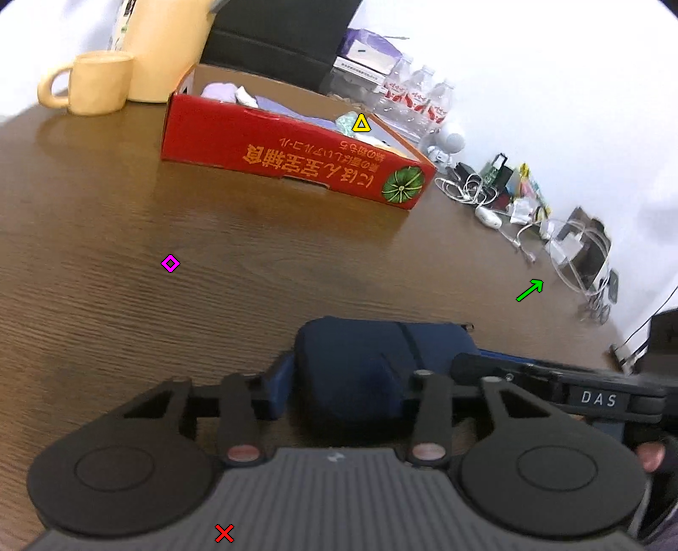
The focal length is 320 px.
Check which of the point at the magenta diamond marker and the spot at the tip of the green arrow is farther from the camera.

the spot at the tip of the green arrow

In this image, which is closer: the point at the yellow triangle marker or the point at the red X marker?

the point at the red X marker

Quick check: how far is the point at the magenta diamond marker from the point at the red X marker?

6.9 inches

